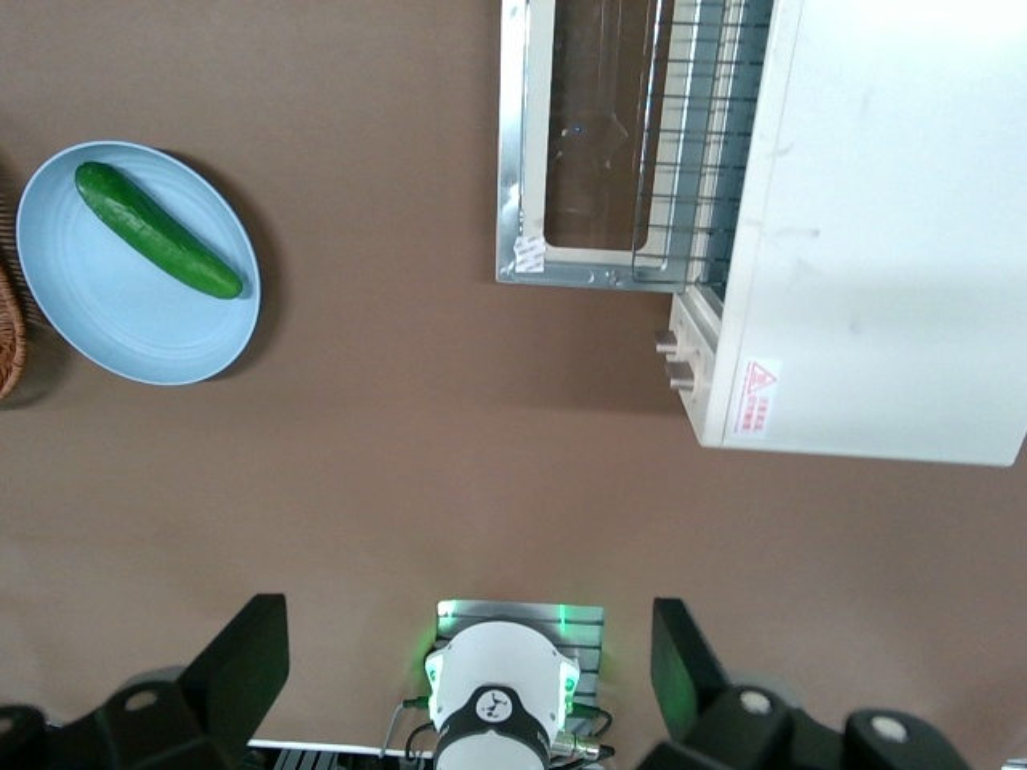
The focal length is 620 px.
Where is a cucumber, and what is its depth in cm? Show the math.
Pixel: (116, 199)
Edges: (139, 252), (171, 215)
Size in pixels = √((171 − 139)² + (252 − 215)²) = 49 px
Actual size ≈ 4.2 cm
Depth = focal length × actual size ÷ size in pixels = 620 × 4.2 ÷ 49 = 53.1 cm
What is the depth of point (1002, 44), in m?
0.304
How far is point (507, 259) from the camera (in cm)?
53.1
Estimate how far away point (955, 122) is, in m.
0.319
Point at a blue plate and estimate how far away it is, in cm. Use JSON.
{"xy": [148, 328], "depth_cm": 60.6}
